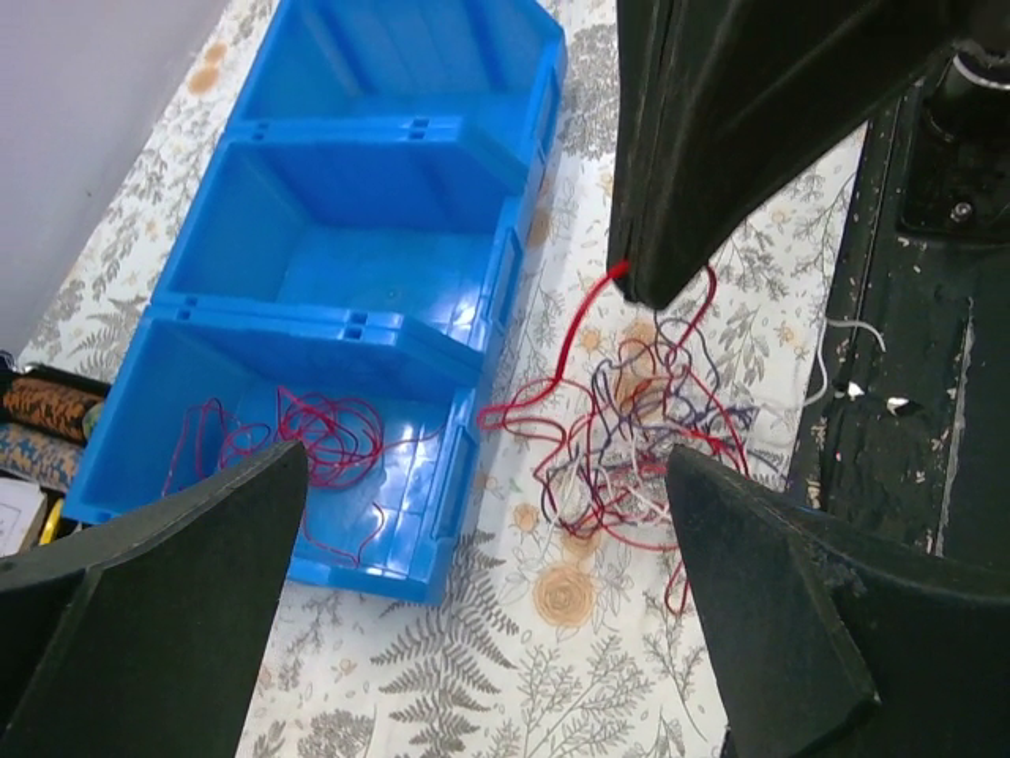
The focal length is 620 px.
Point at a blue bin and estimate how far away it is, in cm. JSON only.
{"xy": [485, 62], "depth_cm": 53.7}
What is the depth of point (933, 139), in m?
0.446
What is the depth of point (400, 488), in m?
0.458
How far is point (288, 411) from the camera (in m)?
0.502
